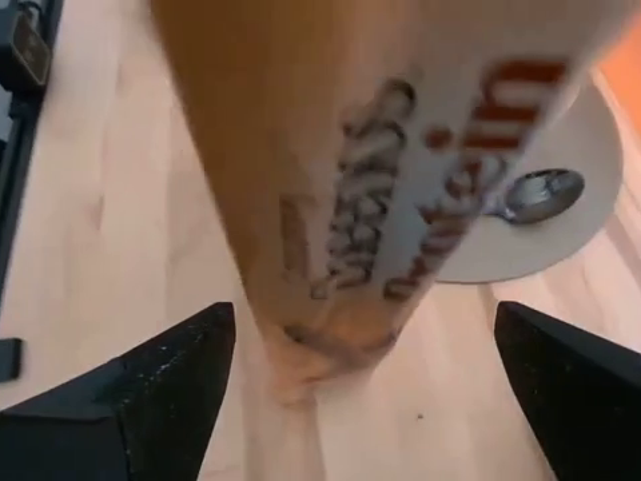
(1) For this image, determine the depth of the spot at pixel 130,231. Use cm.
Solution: 31.2 centimeters
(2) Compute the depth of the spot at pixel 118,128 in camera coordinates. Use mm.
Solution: 359 millimeters
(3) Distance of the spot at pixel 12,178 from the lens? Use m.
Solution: 0.326 meters
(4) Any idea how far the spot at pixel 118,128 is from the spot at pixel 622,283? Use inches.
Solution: 16.6 inches
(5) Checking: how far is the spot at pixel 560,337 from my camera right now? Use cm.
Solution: 8.2 centimeters
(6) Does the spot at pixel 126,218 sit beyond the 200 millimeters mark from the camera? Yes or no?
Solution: Yes
